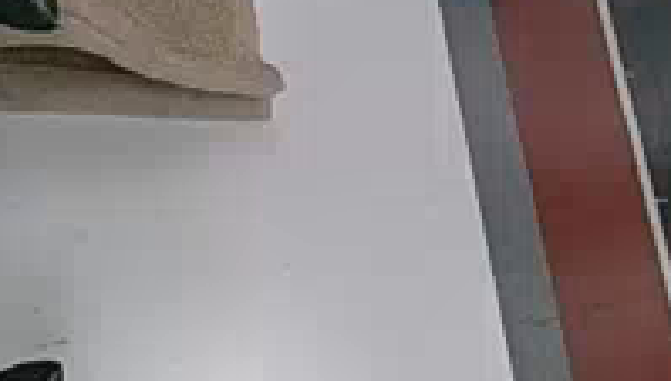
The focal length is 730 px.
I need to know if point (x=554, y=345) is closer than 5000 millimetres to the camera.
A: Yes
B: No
A: Yes

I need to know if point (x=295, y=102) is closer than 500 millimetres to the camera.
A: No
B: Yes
B: Yes

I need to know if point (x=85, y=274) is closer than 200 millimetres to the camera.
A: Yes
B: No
B: No

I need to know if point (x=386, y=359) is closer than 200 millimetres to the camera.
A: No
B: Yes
A: No

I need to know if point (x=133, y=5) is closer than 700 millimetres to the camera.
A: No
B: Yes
B: Yes

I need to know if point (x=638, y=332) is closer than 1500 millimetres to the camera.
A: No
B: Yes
A: No

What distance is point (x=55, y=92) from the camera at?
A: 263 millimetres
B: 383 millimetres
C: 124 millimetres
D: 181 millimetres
A: 263 millimetres

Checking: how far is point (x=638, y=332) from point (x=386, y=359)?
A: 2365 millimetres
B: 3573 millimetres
A: 2365 millimetres

